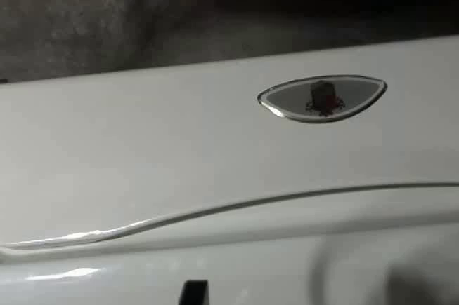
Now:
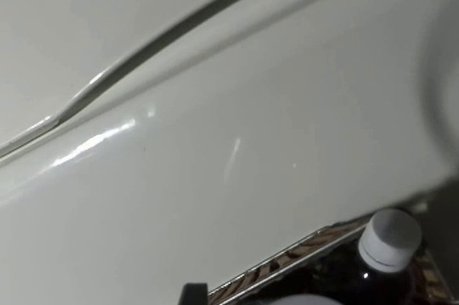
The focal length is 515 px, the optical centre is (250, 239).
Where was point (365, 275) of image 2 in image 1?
out of view
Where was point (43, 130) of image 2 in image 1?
[84, 241]
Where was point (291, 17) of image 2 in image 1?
[358, 234]
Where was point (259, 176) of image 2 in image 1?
out of view
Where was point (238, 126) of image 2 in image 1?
out of view
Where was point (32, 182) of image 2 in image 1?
[49, 287]
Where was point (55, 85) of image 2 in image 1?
[115, 207]
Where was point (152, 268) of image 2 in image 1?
out of view
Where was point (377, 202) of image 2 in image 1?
out of view
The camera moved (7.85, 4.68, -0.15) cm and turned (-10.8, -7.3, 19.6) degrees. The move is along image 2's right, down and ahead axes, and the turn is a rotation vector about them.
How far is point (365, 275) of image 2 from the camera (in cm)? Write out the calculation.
Match in image 1: out of view, so can't triangulate
Estimated depth ≈ 30.6 cm
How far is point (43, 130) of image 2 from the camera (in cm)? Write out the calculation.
Match in image 1: (84, 241)
Lens distortion: small
With the camera's turn undone = (84, 241) rotated by (10.8, 7.3, -19.6) degrees = (146, 190)
Parallax in x = 146 - 43 = 103 px
Pixels from centre = 146 - 250 = -104 px
Depth = (focal length * move right - pixels from centre * move ahead) / parallax = (515 * 7.85 - (-104) * (-0.15)) / 103 = (4042.75 - 15.6) / 103 = 4027.15 / 103 = 39.1 cm
